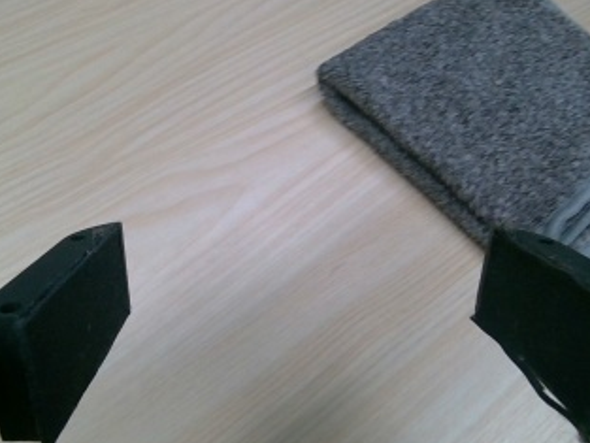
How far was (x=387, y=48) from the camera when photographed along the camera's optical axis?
0.695 ft

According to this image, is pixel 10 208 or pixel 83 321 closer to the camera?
pixel 83 321

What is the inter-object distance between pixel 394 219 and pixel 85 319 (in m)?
0.14

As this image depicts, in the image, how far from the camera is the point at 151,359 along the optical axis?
0.501 ft

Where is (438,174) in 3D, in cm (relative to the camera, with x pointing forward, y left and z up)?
(18.8, -6.4, 2.1)

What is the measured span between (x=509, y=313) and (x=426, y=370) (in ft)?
0.25

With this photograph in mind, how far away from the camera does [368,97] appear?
0.20 m

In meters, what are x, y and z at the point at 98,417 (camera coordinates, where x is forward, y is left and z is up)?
(0.141, 0.071, -0.071)

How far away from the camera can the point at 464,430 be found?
145 millimetres

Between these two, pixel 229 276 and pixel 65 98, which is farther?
pixel 65 98

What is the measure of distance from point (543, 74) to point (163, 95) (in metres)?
0.20

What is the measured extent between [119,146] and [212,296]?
98mm

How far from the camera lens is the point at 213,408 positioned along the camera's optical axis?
145 mm

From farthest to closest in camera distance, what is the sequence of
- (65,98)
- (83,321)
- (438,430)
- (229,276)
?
1. (65,98)
2. (229,276)
3. (438,430)
4. (83,321)

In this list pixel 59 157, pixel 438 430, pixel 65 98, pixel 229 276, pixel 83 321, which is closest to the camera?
pixel 83 321

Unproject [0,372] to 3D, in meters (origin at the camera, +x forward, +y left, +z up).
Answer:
(0.060, 0.045, -0.023)

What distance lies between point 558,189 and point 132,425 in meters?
0.19

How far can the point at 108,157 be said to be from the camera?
0.20 metres

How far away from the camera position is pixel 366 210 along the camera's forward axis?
19.0 cm

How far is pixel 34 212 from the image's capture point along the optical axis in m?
0.18

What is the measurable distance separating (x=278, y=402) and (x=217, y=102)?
156 millimetres

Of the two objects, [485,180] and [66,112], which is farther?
[66,112]

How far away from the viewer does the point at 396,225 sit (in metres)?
0.19
